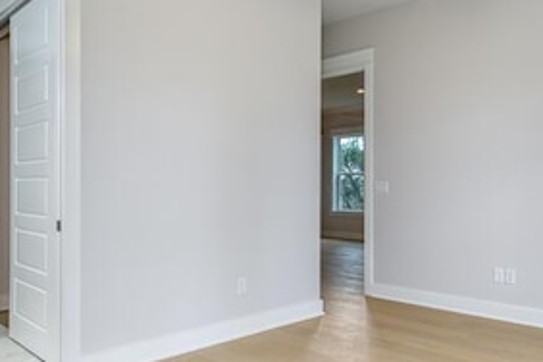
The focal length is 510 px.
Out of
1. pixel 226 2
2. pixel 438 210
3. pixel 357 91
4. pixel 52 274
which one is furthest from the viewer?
pixel 357 91

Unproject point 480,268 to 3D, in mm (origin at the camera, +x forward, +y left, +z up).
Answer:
(4323, -1874, -787)

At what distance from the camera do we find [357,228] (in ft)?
36.0

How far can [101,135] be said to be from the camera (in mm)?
3156

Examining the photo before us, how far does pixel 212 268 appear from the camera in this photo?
3.70 m

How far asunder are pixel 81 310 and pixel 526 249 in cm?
339

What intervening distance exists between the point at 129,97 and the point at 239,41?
1.05 meters

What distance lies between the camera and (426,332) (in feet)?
12.6

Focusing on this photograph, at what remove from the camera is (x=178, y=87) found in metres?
3.53

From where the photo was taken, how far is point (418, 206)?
4825 millimetres

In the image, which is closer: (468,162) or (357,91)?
(468,162)

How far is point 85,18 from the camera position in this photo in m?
3.12

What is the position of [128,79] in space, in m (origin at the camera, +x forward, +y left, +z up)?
(3.28, 0.87, 0.62)

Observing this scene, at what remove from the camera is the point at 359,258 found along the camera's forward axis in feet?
26.3

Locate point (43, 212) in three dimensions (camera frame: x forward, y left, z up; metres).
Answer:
(3.23, 1.38, -0.21)

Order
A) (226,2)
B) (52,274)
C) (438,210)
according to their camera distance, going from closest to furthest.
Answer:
(52,274)
(226,2)
(438,210)

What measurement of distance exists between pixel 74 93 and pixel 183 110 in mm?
743

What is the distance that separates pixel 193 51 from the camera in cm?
361

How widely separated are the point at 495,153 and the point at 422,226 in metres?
0.98

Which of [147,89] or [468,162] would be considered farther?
[468,162]

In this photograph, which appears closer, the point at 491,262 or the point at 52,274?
the point at 52,274

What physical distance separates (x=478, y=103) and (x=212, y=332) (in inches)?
118

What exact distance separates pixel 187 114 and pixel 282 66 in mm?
1046
